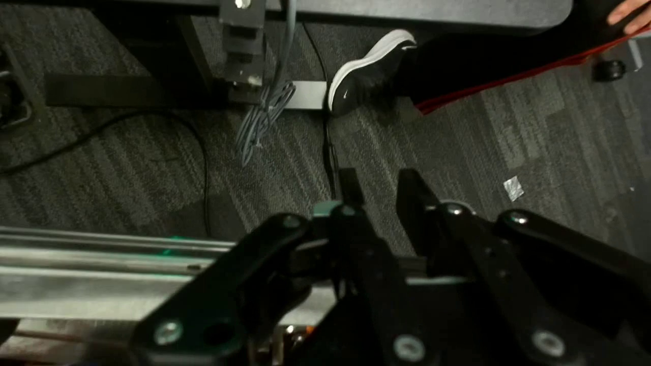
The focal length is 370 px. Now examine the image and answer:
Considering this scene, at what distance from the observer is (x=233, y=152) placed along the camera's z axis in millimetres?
1060
